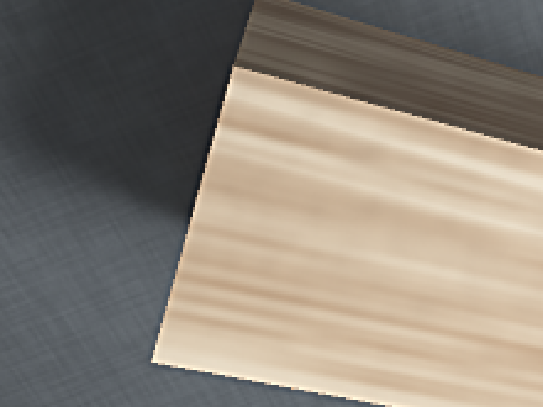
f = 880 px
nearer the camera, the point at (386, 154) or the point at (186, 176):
point at (386, 154)
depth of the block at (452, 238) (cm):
14.5
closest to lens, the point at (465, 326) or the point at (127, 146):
point at (465, 326)
